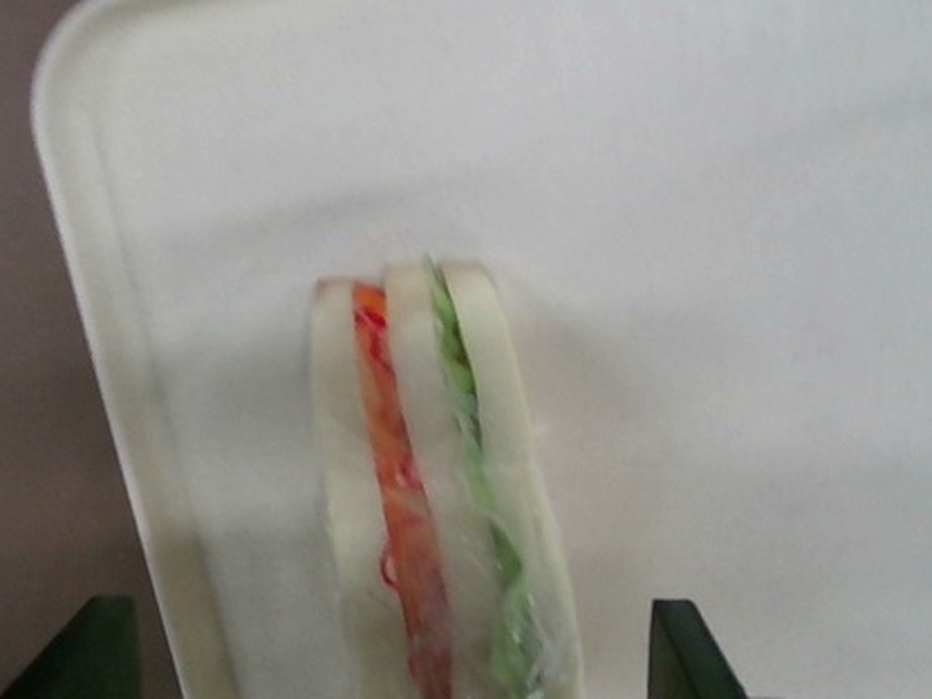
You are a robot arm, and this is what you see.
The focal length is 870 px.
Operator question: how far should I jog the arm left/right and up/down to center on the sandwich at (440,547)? Right: 0.7 centimetres; up: 0.6 centimetres
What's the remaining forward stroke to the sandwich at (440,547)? 1.5 centimetres
